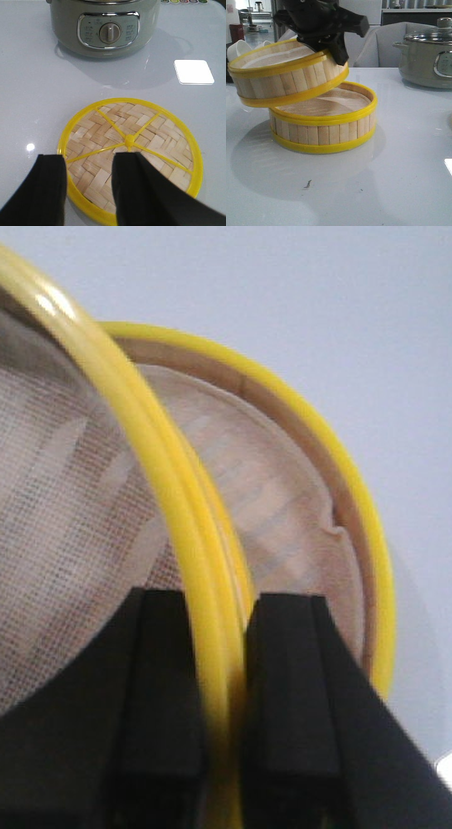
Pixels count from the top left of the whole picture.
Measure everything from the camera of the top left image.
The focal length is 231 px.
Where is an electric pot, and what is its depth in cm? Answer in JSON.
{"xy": [108, 27], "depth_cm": 43.5}
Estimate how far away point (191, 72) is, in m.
0.50
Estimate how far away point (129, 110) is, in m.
0.40
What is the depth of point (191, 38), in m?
0.58
